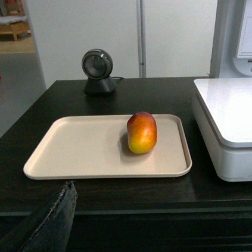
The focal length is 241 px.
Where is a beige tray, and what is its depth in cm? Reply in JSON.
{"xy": [85, 153], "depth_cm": 47.9}
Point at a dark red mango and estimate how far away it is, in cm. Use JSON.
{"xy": [142, 133], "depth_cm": 44.8}
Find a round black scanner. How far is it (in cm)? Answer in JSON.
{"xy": [97, 72], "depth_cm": 72.0}
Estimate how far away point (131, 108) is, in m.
0.66
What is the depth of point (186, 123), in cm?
56.9
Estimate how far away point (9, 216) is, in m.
0.37
